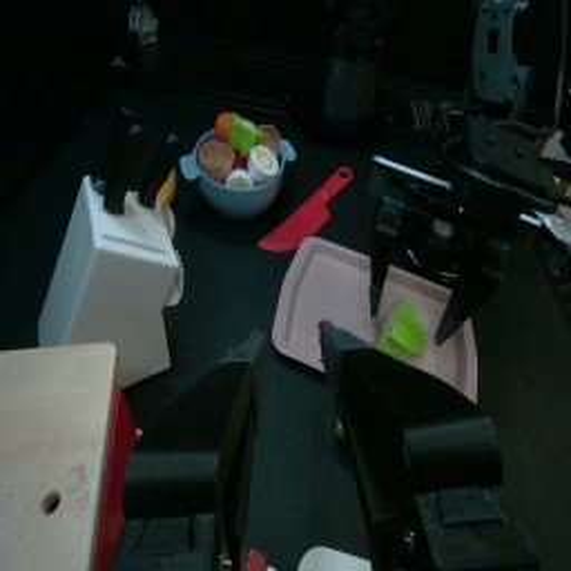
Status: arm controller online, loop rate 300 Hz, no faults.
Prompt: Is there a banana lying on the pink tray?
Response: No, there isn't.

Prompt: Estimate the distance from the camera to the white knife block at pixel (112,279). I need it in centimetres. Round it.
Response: Looks like 24 cm.

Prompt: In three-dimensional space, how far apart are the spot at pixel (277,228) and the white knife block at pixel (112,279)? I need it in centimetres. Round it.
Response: They're about 23 cm apart.

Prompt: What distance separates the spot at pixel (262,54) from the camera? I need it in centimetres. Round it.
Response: I'd estimate 67 cm.

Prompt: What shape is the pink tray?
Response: The pink tray is a rectangle with rounded corners.

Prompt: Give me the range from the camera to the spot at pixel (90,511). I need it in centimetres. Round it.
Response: It's roughly 16 cm from the lens.

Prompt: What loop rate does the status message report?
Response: 300 Hz

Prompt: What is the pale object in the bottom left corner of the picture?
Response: It is a light wooden board or box top with a small hole in it.

